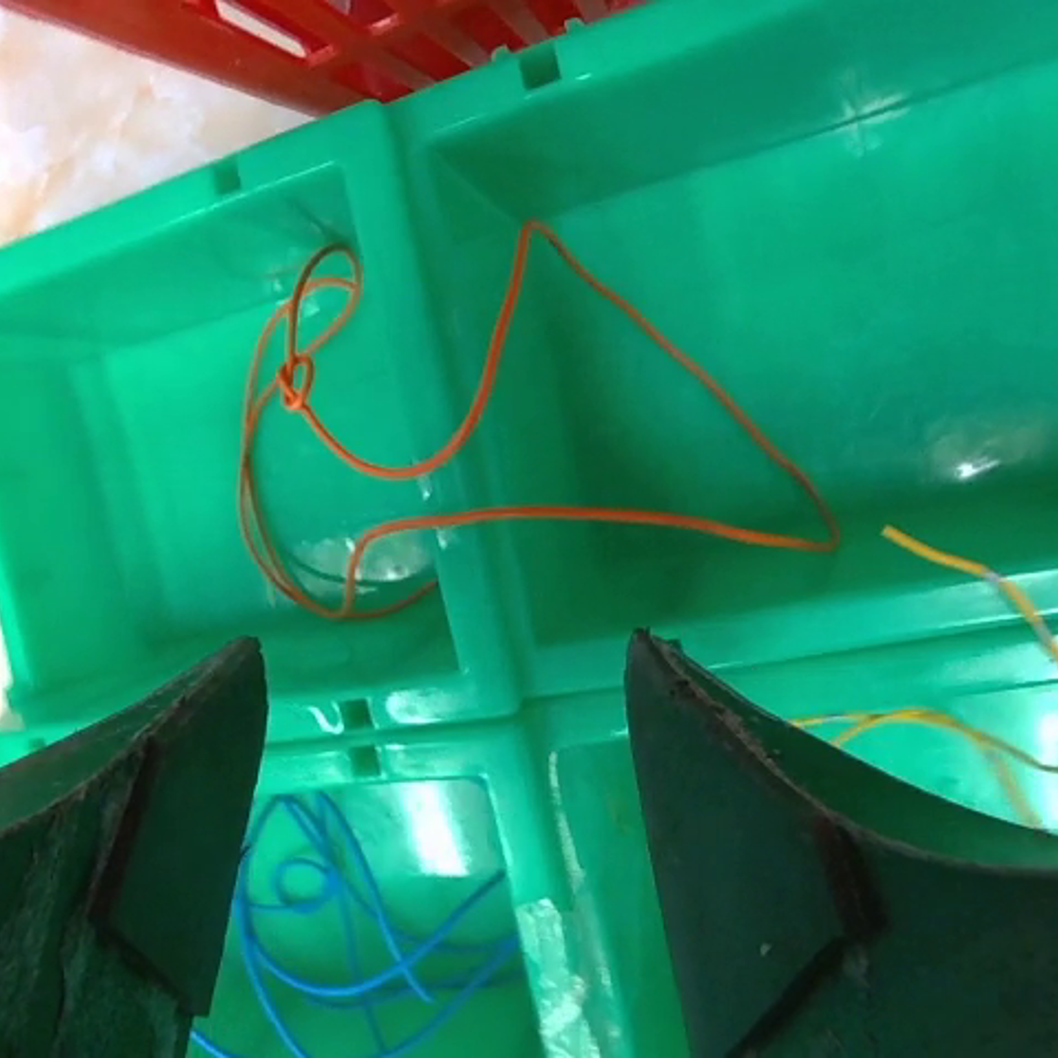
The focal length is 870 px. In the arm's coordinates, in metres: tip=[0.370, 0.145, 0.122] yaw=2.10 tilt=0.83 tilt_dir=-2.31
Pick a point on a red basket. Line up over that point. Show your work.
Red basket: pixel (316, 56)
Spot straight below the gripper: (483, 629)
Offset right in the image ≈ -0.038 m
Offset up in the image ≈ 0.116 m
Image right, in the arm's axes = (cos(yaw), sin(yaw)) = (cos(2.10), sin(2.10)) = (-0.505, 0.863)
Image up, in the arm's axes = (-sin(yaw), cos(yaw)) = (-0.863, -0.505)
Move = offset right × image right + offset up × image up = -0.038 × (-0.505, 0.863) + 0.116 × (-0.863, -0.505) = (-0.081, -0.091) m
Target = tip + move = (0.370, 0.145) + (-0.081, -0.091) = (0.289, 0.054) m
Distance to move = √((-0.081)² + (-0.091)²) = 0.122 m
Already lined up (within 0.02 m)? 0.122 ≥ 0.02, so no
